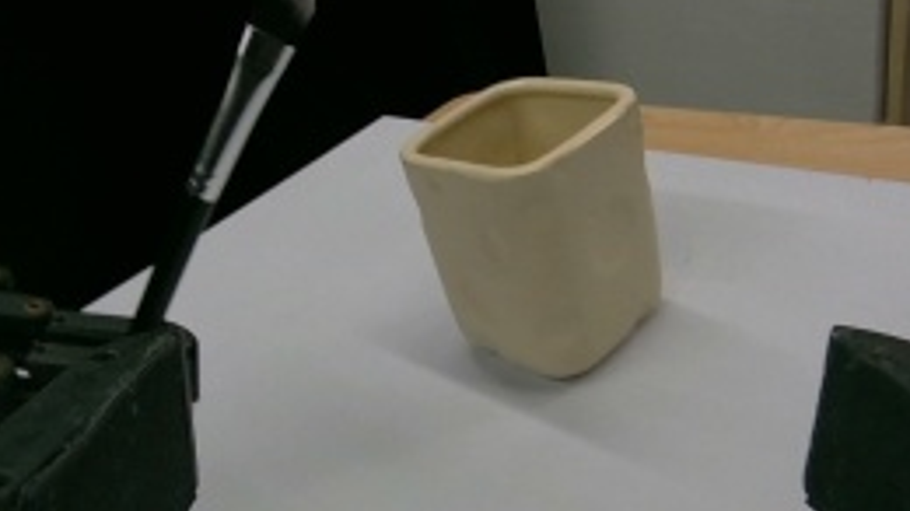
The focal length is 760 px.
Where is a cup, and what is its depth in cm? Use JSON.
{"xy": [540, 222], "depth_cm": 28.4}
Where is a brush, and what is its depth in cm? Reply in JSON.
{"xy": [225, 124], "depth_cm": 16.3}
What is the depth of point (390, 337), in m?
0.40
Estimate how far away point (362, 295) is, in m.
0.45
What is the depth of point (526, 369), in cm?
35.2
